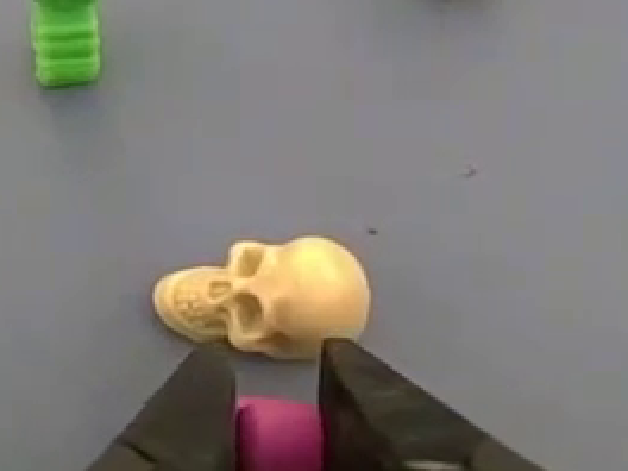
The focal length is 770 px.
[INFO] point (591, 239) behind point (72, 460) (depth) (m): 0.04
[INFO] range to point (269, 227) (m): 0.14
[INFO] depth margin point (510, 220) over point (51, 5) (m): 0.04
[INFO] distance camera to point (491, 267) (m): 0.15
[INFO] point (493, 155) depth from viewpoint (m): 0.16
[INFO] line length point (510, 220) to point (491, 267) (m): 0.01
